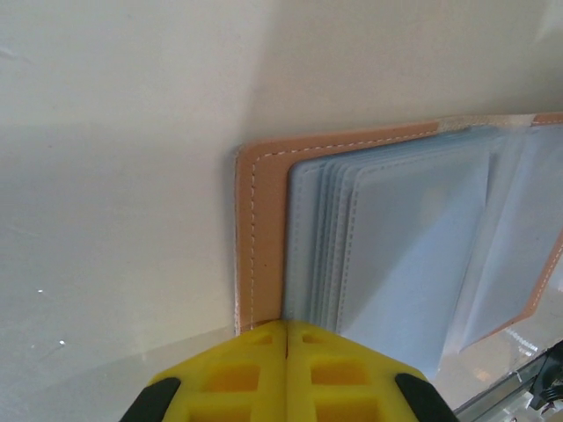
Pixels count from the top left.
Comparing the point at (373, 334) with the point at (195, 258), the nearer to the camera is the point at (195, 258).
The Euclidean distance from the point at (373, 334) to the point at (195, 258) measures 5.7 cm.
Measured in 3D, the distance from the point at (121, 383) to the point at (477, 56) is 12.5 cm.
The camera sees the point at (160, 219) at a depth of 6.9 cm.
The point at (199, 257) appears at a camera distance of 7.7 cm.
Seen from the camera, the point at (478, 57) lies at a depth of 9.6 cm.
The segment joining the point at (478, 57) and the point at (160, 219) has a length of 9.5 cm.
